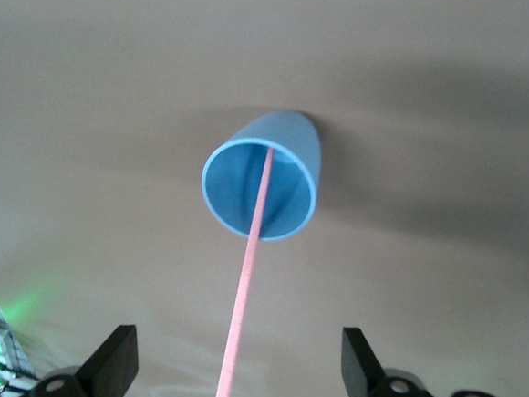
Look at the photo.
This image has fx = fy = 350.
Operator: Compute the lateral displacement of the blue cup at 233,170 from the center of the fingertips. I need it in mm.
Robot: Left: 14mm.
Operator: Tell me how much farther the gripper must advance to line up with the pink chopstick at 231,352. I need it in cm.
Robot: 5cm.
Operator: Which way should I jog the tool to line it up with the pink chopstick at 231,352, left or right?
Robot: Left.
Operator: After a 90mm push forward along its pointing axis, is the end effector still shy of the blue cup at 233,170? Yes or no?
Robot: Yes.
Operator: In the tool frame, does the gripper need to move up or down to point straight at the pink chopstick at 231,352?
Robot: Down.
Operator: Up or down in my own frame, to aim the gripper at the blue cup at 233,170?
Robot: Up.
